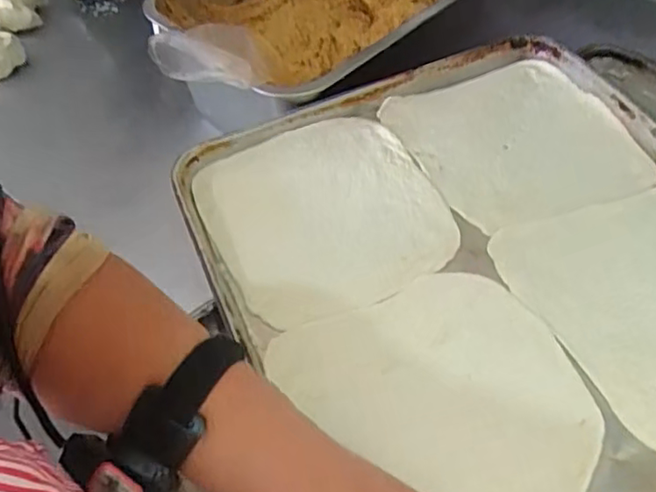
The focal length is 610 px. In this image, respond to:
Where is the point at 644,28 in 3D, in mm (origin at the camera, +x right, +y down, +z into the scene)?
(441, -304, 837)

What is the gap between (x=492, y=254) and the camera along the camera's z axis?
48.2cm

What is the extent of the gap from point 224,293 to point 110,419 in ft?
0.502

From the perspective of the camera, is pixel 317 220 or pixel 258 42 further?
pixel 258 42

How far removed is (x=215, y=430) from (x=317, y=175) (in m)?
0.288

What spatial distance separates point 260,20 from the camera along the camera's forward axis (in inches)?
28.83

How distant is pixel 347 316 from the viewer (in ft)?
1.503

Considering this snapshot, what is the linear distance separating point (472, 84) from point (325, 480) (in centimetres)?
44.3

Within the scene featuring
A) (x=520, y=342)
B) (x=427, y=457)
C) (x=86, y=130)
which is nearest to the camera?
(x=427, y=457)

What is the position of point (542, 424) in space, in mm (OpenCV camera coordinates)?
(138, 114, 396)

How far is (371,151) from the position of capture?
554mm

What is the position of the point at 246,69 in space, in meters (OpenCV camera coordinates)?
(-0.073, -0.157, 0.535)

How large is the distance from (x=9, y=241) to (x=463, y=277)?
1.028 feet

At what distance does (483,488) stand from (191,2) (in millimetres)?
583

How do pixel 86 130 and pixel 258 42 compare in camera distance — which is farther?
pixel 86 130

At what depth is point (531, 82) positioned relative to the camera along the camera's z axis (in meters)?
0.610

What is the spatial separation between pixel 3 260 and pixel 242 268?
0.693 ft

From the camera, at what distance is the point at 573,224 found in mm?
493

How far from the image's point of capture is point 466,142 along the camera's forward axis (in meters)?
0.556

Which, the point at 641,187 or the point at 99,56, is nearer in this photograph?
the point at 641,187

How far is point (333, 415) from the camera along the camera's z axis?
1.335 feet

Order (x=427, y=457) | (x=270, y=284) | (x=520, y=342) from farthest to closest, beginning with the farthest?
(x=270, y=284) → (x=520, y=342) → (x=427, y=457)

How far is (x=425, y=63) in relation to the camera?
0.604m
